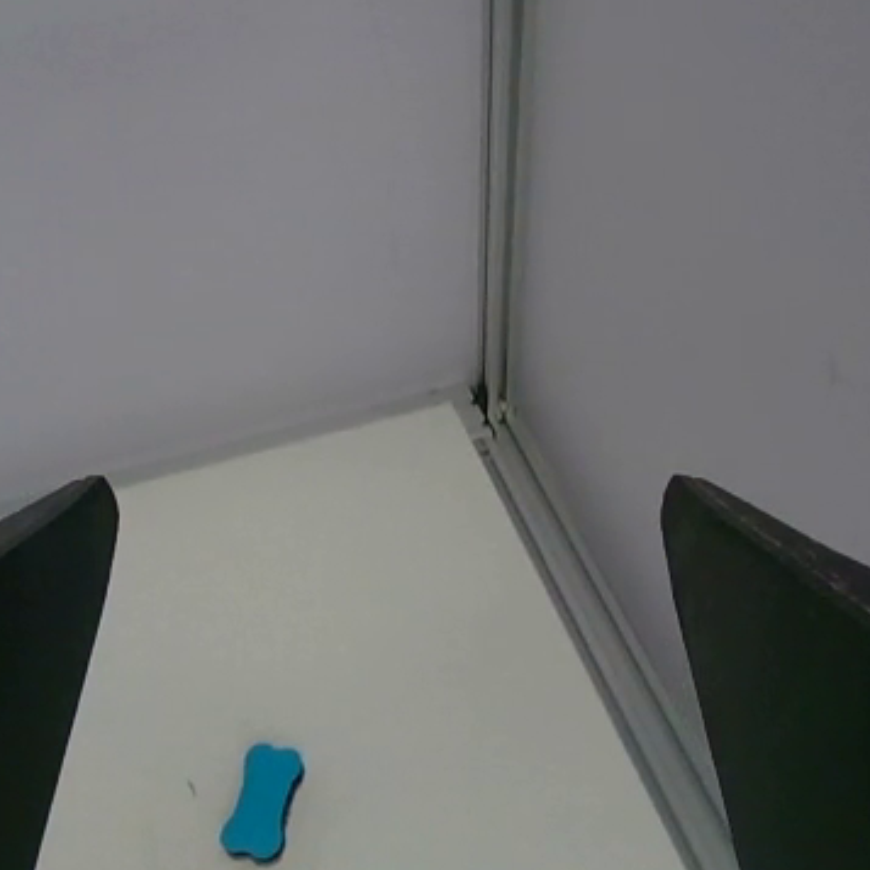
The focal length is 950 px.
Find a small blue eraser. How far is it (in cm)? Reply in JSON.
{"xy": [274, 771], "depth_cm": 63.6}
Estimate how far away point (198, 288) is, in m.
0.733
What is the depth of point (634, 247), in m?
0.593
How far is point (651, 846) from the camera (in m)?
0.610
